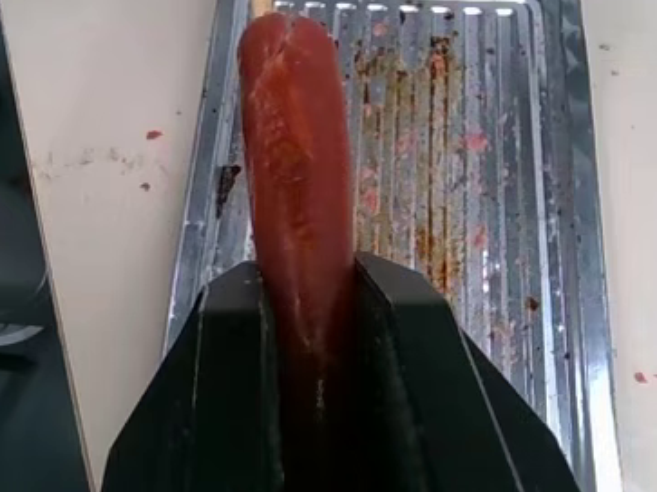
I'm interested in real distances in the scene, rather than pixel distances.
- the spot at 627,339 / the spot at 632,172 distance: 5.7 cm.
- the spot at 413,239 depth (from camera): 23.3 cm.
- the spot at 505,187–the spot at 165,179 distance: 11.5 cm.
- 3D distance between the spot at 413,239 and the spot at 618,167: 7.4 cm.
